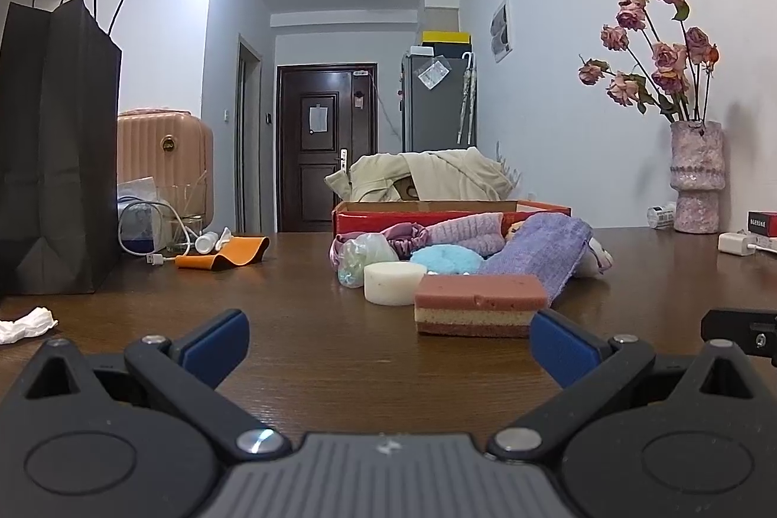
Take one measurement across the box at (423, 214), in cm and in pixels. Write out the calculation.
Real size ≈ 33.0 cm
Edge pixels: (332, 218), (570, 209)
Size in the image = √((570 - 332)² + (218 - 209)²) = 238 px
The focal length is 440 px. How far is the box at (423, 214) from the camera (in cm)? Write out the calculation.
Depth = focal length · real size / size in the image = 440 · 33.0 / 238 = 61.0 cm
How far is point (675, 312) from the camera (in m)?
0.328
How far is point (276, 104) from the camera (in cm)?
500.2
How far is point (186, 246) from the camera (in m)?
0.660
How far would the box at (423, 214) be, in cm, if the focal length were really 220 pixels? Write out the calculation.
Depth = focal length · real size / size in the image = 220 · 33.0 / 238 = 30.5 cm
